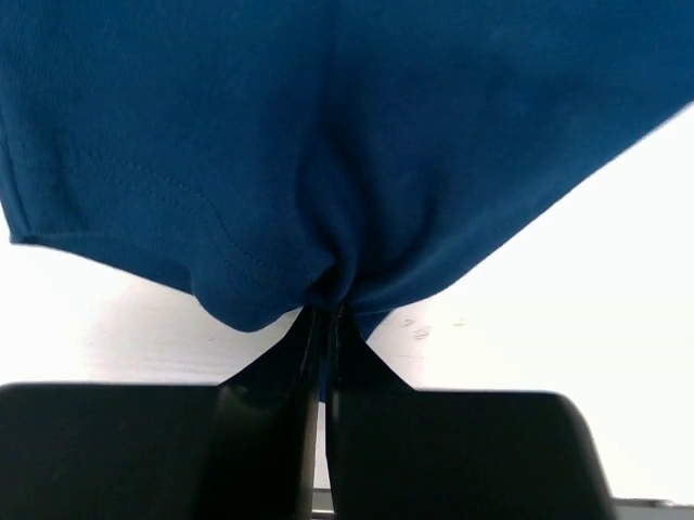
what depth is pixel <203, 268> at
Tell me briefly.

The camera is 5.3 inches from pixel <203, 268>.

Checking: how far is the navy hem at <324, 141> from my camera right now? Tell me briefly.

Around 4.9 inches.

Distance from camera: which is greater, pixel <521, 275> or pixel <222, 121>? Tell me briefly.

Probably pixel <521, 275>.

